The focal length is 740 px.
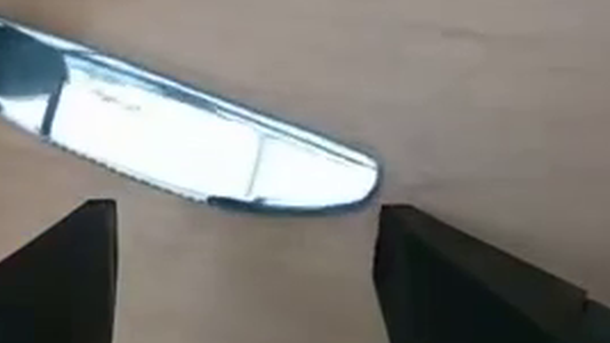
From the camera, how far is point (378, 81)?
11.8 cm

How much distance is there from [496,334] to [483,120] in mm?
41

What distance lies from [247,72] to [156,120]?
0.019m

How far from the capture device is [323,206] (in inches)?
4.70

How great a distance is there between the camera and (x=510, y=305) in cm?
7.8

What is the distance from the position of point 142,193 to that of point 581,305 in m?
0.077

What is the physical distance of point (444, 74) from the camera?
0.114 m

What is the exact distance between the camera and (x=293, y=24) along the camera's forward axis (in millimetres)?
122

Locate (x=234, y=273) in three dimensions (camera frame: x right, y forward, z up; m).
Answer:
(-0.012, 0.126, -0.017)

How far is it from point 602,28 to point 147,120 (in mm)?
73

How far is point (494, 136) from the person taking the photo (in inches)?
4.41

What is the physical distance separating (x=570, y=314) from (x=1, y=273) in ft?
0.184

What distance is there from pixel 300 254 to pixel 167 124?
32mm

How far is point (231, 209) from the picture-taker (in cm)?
12.5

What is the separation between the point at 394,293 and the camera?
0.345 feet

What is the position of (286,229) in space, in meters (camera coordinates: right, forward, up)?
(-0.003, 0.123, -0.009)

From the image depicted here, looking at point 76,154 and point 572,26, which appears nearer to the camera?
point 572,26

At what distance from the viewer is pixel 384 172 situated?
0.117 meters

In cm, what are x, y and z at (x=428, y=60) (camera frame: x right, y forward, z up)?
(1.8, 11.5, 1.7)
